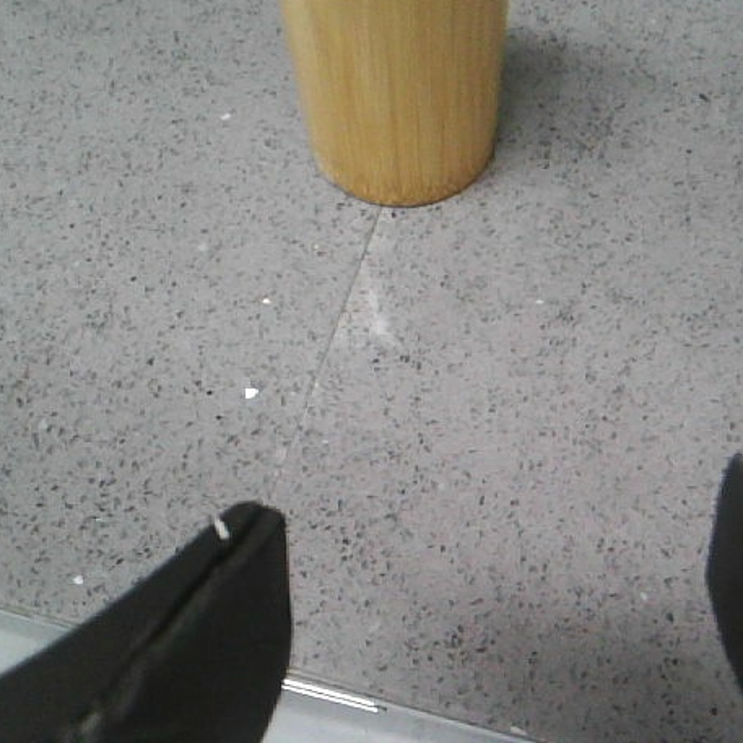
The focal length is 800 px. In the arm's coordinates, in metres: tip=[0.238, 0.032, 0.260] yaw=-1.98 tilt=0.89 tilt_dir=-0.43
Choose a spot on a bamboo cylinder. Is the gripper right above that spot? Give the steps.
Bamboo cylinder: at (395, 43)
Going straight down, the gripper lands at: (490, 688)
Error right in the picture ~ -0.028 m
Error up in the picture ~ 0.180 m
Picture right, in the arm's axes = (cos(yaw), sin(yaw)) = (cos(-1.98), sin(-1.98)) = (-0.398, -0.917)
Picture up, in the arm's axes = (-sin(yaw), cos(yaw)) = (0.917, -0.398)
Move = error right * picture right + error up * picture up = -0.028 * (-0.398, -0.917) + 0.180 * (0.917, -0.398) = (0.176, -0.046) m
Goal = tip + move = (0.238, 0.032) + (0.176, -0.046) = (0.414, -0.014) m
Length of the move = sqrt(0.176**2 + (-0.046)**2) = 0.182 m
Lined up (within 0.02 m)? 0.182 >= 0.02, so no
